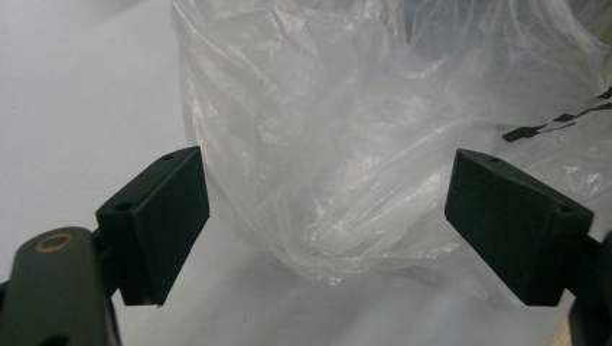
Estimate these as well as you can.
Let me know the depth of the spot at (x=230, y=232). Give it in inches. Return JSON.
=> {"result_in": 5.7}
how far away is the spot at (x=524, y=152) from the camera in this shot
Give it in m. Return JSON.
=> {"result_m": 0.137}
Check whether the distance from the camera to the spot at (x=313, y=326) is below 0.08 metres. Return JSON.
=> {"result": false}
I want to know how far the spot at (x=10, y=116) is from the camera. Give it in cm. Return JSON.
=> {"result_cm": 18.4}
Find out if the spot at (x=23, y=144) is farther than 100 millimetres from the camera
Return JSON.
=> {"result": true}
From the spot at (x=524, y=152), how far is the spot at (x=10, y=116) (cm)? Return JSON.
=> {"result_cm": 27.6}
